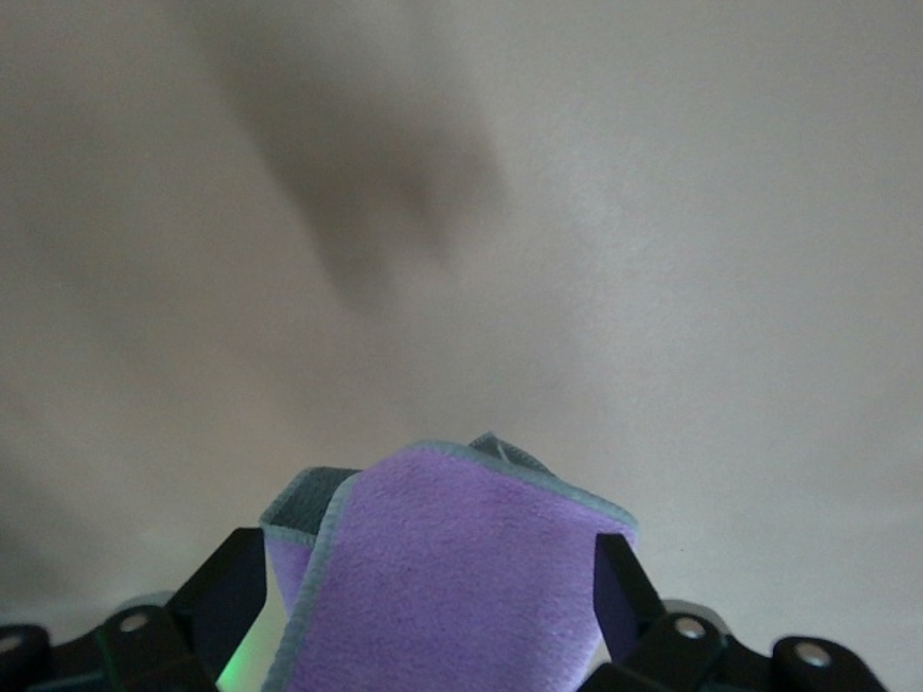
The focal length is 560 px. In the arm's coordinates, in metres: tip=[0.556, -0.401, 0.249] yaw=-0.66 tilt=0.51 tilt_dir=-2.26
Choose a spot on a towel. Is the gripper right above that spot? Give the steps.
Towel: at (447, 575)
Spot straight below the gripper: (437, 472)
Offset right in the image: about 0.004 m
Offset up in the image: about -0.023 m
Image right, in the arm's axes = (cos(yaw), sin(yaw)) = (cos(-0.66), sin(-0.66)) = (0.790, -0.613)
Image up, in the arm's axes = (-sin(yaw), cos(yaw)) = (0.613, 0.790)
Move = offset right * image right + offset up * image up = 0.004 * (0.790, -0.613) + (-0.023) * (0.613, 0.790) = (-0.011, -0.021) m
Goal = tip + move = (0.556, -0.401) + (-0.011, -0.021) = (0.545, -0.422) m
Distance to move = sqrt((-0.011)^2 + (-0.021)^2) = 0.024 m
Lined up (within 0.02 m)? 0.024 >= 0.02, so no
